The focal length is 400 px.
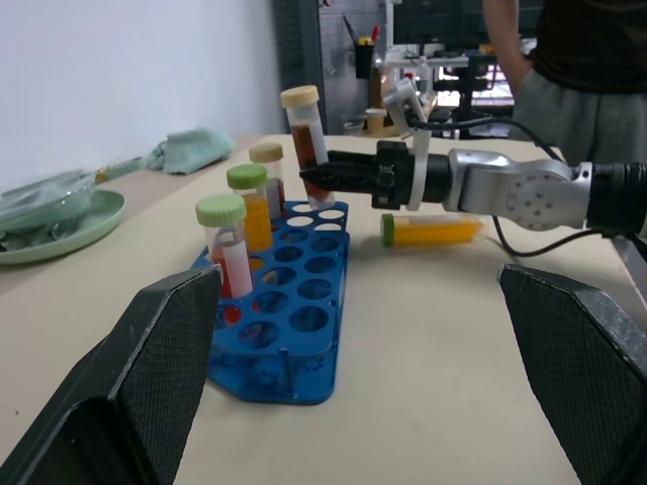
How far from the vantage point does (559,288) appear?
0.250 feet

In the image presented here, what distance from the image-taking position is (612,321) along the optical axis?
0.213ft

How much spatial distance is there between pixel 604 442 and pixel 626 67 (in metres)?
1.10

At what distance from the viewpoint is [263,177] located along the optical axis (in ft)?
1.11

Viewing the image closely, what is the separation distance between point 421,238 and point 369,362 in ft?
0.62

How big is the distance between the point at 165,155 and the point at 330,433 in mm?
654

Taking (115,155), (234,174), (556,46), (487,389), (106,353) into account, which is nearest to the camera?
(106,353)

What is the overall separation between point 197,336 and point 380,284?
0.31 m

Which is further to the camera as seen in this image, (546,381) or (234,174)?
(234,174)

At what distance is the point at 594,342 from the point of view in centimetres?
6.6

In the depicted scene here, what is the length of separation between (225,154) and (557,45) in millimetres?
793

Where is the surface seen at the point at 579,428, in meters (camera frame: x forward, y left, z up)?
(0.070, -0.045, -0.032)

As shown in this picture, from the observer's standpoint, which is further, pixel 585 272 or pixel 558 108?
pixel 558 108

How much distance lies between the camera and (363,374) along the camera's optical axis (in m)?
0.29

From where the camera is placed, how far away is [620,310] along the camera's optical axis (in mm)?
67

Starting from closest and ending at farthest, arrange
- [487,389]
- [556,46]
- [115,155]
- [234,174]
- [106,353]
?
[106,353], [487,389], [234,174], [115,155], [556,46]

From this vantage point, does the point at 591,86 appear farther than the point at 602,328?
Yes

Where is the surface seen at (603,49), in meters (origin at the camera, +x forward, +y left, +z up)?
(0.867, -0.609, 0.441)

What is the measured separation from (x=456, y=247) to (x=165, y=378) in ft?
1.33

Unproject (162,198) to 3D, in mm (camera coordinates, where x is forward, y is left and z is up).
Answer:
(631, 259, 79)

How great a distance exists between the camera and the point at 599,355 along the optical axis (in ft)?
0.21

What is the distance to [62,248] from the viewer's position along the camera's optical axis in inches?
18.46

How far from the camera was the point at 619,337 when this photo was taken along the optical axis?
0.204ft
